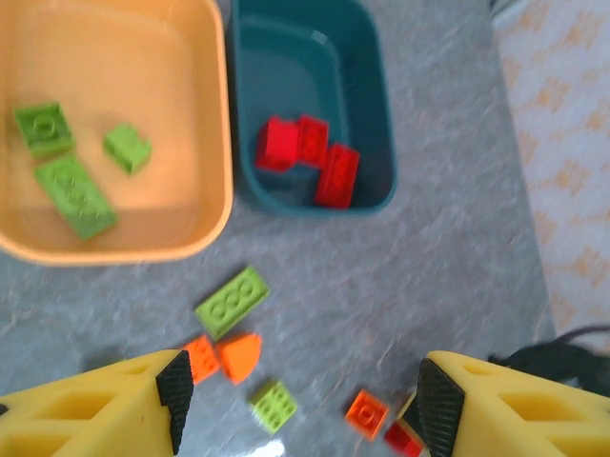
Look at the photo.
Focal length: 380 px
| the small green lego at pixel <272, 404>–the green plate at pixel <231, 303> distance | 95 mm |
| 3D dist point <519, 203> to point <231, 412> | 510 mm |
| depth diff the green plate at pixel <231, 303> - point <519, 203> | -235 mm |
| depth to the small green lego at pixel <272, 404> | 328 mm |
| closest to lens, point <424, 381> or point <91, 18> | Point <424, 381> |
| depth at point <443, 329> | 459 mm |
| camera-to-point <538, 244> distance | 577 mm |
